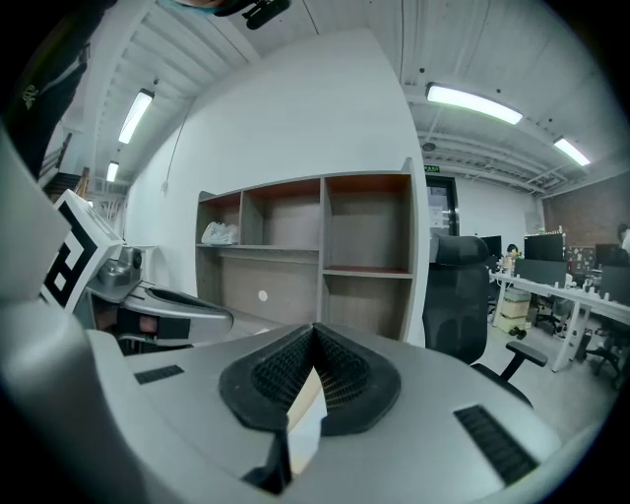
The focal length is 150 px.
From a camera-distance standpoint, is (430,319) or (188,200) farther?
(188,200)

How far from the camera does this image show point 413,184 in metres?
0.34

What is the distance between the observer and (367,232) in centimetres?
50.0

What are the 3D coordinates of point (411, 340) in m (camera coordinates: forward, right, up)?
(0.445, 0.368, -0.331)

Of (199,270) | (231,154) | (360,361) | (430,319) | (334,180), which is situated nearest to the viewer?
(360,361)

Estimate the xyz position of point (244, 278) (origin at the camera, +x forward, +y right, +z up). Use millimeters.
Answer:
(677, -332, -129)

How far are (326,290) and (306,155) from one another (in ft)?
1.80

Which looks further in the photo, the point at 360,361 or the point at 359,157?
the point at 359,157

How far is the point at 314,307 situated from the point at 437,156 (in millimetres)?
3420

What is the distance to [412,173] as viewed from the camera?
1.090ft

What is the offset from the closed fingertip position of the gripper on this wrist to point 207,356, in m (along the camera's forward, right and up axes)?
(-0.054, -0.043, 0.003)

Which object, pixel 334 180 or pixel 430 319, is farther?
pixel 430 319

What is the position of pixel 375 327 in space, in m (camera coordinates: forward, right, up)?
(0.491, 0.230, -0.280)

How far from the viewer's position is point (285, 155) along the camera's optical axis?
0.59 meters

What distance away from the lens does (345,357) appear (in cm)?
7.1

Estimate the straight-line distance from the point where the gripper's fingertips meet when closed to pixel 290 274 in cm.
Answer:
50.0

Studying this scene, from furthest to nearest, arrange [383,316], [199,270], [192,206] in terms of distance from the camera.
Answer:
[192,206], [199,270], [383,316]

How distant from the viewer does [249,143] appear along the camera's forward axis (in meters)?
0.67

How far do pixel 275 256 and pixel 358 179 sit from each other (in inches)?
16.77

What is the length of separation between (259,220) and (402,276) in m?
0.56

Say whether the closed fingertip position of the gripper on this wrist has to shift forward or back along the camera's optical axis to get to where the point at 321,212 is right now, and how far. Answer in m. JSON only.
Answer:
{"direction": "forward", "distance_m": 0.307}

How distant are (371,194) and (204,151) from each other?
3.863ft

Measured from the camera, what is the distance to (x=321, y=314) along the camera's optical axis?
42.8 cm

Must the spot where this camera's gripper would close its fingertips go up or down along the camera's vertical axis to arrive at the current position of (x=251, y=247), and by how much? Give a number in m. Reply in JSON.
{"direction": "up", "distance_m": 0.067}

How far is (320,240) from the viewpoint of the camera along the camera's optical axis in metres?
0.41

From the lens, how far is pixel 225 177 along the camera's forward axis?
72.1cm

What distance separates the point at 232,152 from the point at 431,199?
3.61 m
